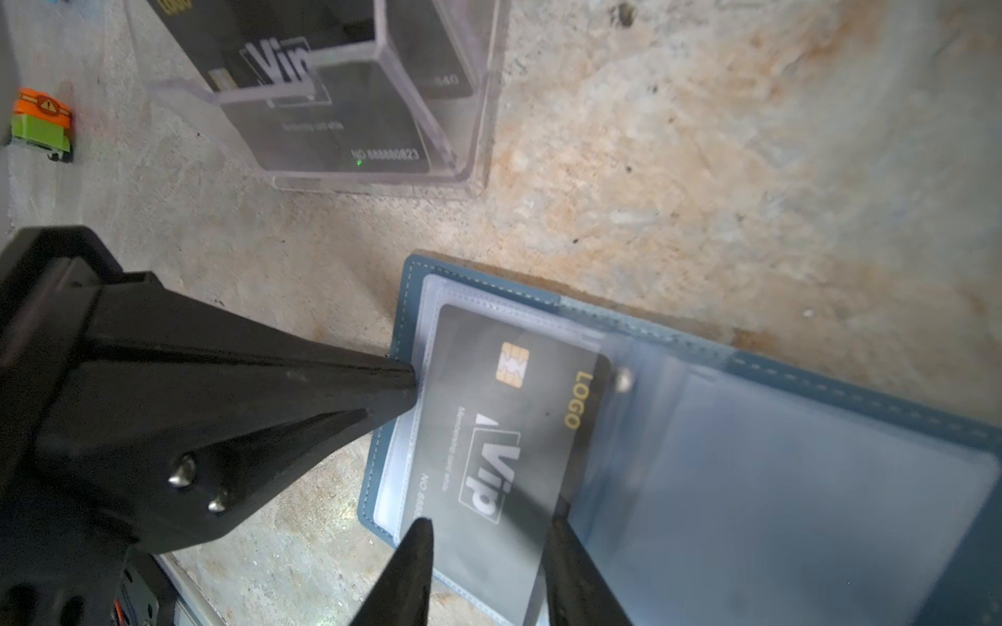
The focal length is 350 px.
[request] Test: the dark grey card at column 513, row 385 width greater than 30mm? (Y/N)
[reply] Y
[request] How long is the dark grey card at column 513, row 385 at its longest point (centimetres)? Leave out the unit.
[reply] 8.5
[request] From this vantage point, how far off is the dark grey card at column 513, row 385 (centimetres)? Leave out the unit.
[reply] 10.3
